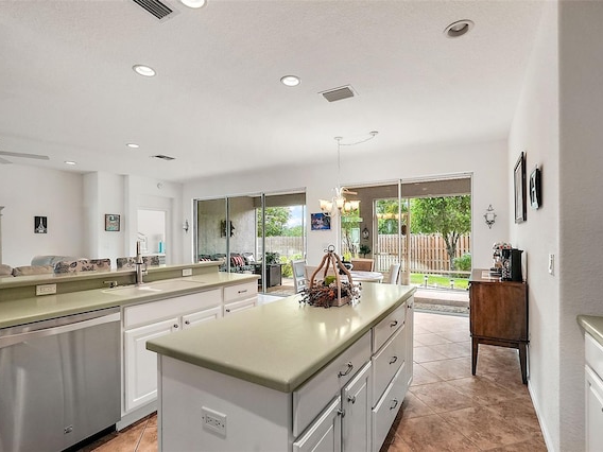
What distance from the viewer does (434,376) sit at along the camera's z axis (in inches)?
116

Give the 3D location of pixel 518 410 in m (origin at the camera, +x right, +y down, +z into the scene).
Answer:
(1.66, 1.41, 2.34)

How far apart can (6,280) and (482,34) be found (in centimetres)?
372

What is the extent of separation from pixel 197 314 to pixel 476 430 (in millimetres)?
2305

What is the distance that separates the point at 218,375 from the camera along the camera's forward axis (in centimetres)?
114

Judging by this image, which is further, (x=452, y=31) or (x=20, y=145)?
(x=20, y=145)

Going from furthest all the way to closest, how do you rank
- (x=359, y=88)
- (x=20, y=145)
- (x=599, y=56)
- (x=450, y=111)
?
(x=20, y=145)
(x=450, y=111)
(x=359, y=88)
(x=599, y=56)

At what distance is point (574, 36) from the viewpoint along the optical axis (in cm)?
158

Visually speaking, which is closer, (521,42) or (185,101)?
(521,42)

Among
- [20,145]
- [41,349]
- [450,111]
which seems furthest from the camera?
[20,145]

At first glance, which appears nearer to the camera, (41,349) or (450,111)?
(41,349)

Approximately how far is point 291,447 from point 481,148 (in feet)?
17.0

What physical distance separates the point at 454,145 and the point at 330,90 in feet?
9.68

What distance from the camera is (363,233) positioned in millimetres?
6213

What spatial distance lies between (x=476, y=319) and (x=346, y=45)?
8.60ft

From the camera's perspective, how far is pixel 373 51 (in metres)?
2.36

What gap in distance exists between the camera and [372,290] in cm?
247

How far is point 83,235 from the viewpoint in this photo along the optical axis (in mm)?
7198

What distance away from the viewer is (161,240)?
8.23 m

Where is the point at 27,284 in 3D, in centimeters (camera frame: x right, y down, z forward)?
(-192, 41, 224)

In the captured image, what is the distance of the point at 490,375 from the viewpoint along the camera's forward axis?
2928 millimetres

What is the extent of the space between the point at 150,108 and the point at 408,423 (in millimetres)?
3888

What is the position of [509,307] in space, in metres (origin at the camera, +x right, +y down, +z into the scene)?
(1.84, 0.72, 2.72)
